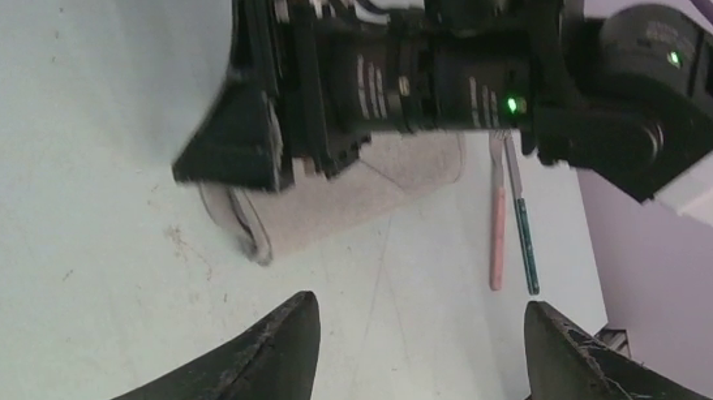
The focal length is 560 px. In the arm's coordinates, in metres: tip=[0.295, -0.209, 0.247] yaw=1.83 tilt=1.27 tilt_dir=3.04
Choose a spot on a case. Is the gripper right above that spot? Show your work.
Case: at (355, 200)
Where the gripper would land: (89, 344)
Offset right in the image ≈ 0.168 m
Offset up in the image ≈ 0.118 m
Image right, in the arm's axes = (cos(yaw), sin(yaw)) = (cos(1.83), sin(1.83)) = (-0.256, 0.967)
Image up, in the arm's axes = (-sin(yaw), cos(yaw)) = (-0.967, -0.256)
Move = offset right · image right + offset up · image up = 0.168 · (-0.256, 0.967) + 0.118 · (-0.967, -0.256) = (-0.157, 0.132) m
Goal = tip + move = (0.295, -0.209) + (-0.157, 0.132) = (0.138, -0.077) m
Length of the move = √((-0.157)² + 0.132²) = 0.205 m
Lined up (within 0.02 m)? 0.205 ≥ 0.02, so no
